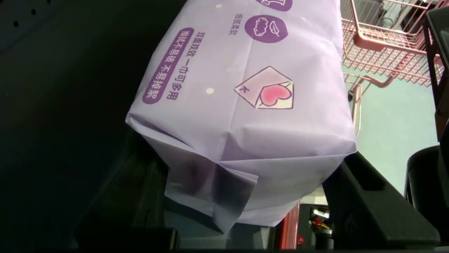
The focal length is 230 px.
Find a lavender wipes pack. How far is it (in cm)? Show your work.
Pixel: (239, 113)
Opposite edges: (129, 124), (346, 100)
Span in the image = √((346 - 129)² + (124 - 100)²) = 218 px
Actual span ≈ 8.3 cm
Distance = focal length × actual span / span in the image = 230 × 8.3 / 218 = 8.8 cm
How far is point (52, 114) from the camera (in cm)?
19.1
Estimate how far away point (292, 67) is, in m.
0.095
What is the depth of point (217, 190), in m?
0.094
